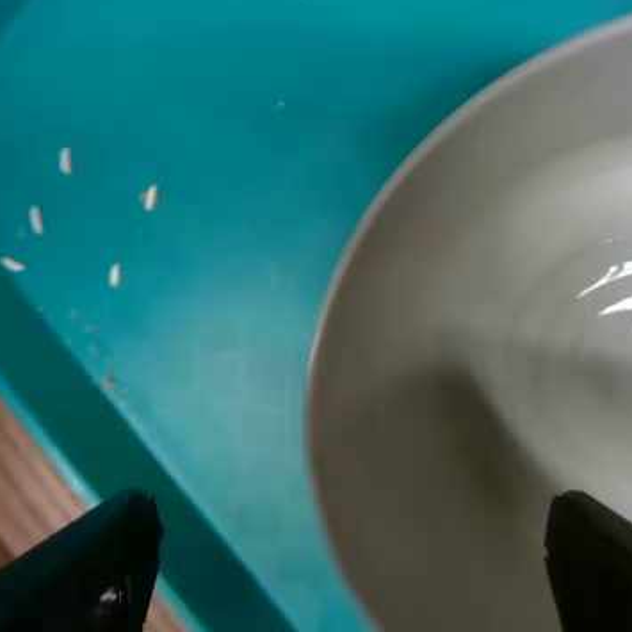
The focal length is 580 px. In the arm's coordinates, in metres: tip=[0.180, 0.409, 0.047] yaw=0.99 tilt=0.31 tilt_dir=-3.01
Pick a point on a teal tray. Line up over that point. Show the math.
Teal tray: at (251, 98)
Where the gripper would land: (390, 415)
Error right in the image ≈ -0.034 m
Error up in the image ≈ 0.075 m
Image right, in the arm's axes = (cos(yaw), sin(yaw)) = (cos(0.99), sin(0.99)) = (0.549, 0.836)
Image up, in the arm's axes = (-sin(yaw), cos(yaw)) = (-0.836, 0.549)
Move = error right × image right + error up × image up = -0.034 × (0.549, 0.836) + 0.075 × (-0.836, 0.549) = (-0.081, 0.013) m
New position = tip + move = (0.180, 0.409) + (-0.081, 0.013) = (0.099, 0.422) m
Length of the move = √((-0.081)² + 0.013²) = 0.082 m
Lined up before the move (within 0.02 m)? 0.082 ≥ 0.02, so no
